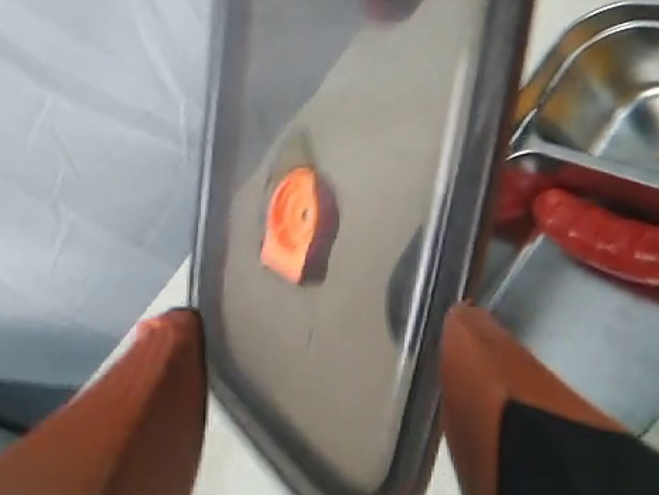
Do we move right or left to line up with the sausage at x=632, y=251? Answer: right
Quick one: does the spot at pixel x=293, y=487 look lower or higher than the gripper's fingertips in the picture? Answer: lower
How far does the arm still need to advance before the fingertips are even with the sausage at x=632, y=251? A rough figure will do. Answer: 18 centimeters
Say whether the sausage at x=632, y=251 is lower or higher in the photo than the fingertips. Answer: higher
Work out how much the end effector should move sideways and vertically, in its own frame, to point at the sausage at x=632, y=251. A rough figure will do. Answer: 14 centimeters to the right and 7 centimeters down
